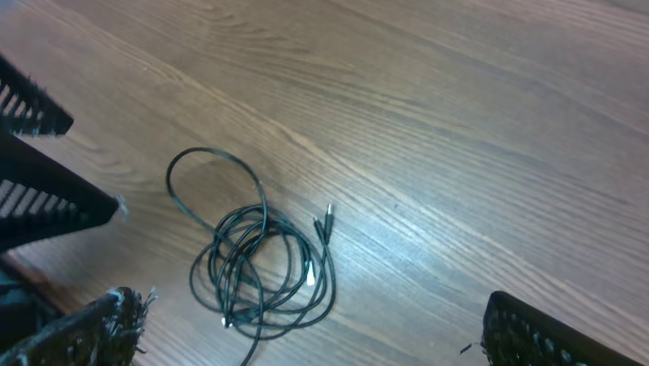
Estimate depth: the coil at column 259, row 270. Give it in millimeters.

440 mm

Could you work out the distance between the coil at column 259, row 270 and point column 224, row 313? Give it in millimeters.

67 mm

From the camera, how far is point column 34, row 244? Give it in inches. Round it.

19 in

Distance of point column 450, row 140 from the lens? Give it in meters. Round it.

0.46 m

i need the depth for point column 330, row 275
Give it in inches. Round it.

17 in

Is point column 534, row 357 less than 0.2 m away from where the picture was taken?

yes

